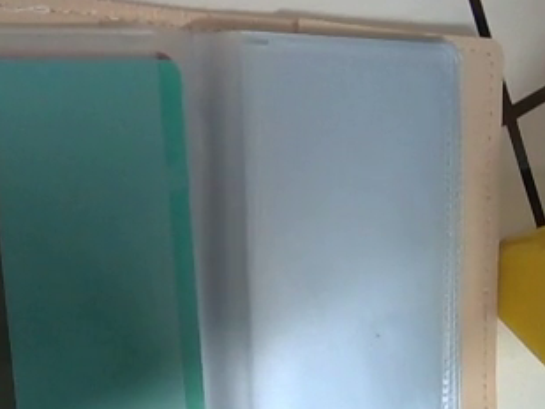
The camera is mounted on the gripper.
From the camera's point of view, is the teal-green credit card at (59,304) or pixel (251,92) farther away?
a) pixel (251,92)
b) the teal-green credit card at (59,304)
a
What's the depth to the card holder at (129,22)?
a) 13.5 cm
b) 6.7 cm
a
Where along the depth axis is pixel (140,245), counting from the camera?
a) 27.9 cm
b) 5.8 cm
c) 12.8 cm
c
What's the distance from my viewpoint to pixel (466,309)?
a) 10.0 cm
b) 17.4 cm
b
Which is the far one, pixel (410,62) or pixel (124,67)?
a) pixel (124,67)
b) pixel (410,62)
b
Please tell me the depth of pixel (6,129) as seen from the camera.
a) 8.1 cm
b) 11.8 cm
b
